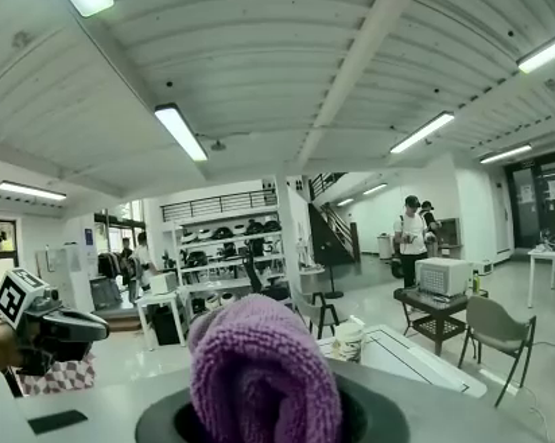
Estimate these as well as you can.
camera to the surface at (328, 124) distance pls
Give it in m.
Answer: ~2.82 meters.
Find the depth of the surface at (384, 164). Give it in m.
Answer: ~4.80 meters.
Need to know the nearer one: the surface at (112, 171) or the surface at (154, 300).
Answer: The surface at (154, 300).
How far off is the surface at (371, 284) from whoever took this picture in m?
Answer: ~4.38 meters.
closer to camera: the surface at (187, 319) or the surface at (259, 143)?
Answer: The surface at (187, 319).
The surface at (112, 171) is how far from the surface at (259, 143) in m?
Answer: ~2.70 meters.
